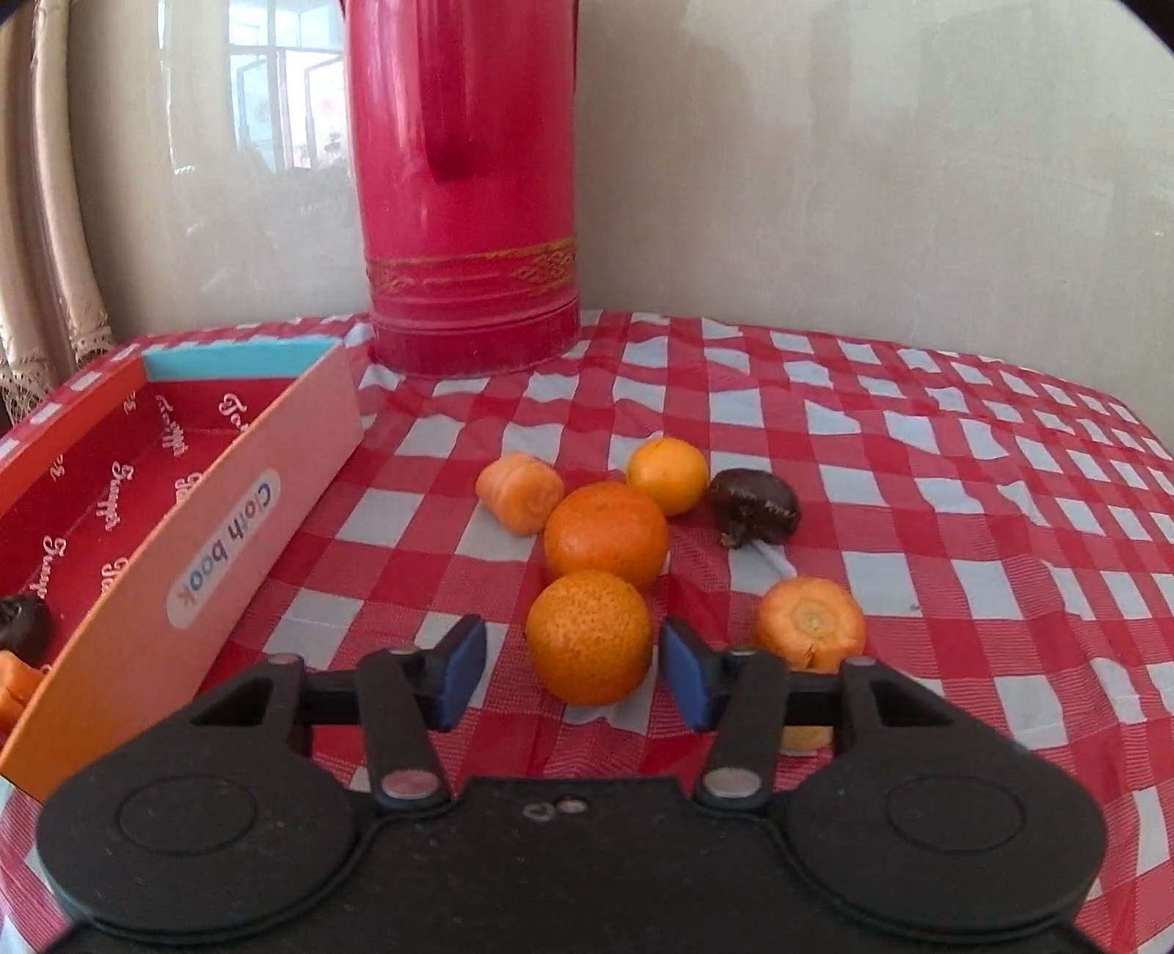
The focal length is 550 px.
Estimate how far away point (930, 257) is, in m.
0.358
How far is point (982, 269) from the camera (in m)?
0.349
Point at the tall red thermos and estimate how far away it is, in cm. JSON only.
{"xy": [470, 184], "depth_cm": 26.1}
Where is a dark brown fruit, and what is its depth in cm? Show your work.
Pixel: (754, 508)
Opposite edges: (712, 511), (798, 501)
Apparent span = sqrt((798 - 712)**2 + (511 - 501)**2) = 87 px
Physical span ~ 3.3 cm
Distance = focal length * physical span / apparent span = 550 * 3.3 / 87 = 20.9 cm
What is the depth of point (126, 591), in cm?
11.6
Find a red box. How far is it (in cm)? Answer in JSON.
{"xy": [221, 529], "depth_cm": 16.2}
